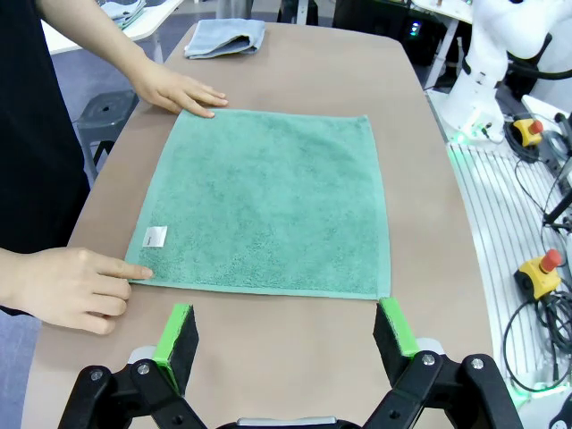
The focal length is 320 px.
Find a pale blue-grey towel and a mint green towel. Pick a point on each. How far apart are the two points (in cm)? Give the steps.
Pale blue-grey towel: at (222, 38), depth ≈ 69.3 cm
Mint green towel: at (268, 200), depth ≈ 45.4 cm
Offset across the image ≈ 43.1 cm
Depth offset = 69.3 - 45.4 = 23.9 cm
Distance = √(offset across the image² + depth offset²) = √(43.1² + 23.9²) = 49.3 cm
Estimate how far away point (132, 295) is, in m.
0.364
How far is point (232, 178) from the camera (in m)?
0.471
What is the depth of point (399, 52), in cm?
75.7
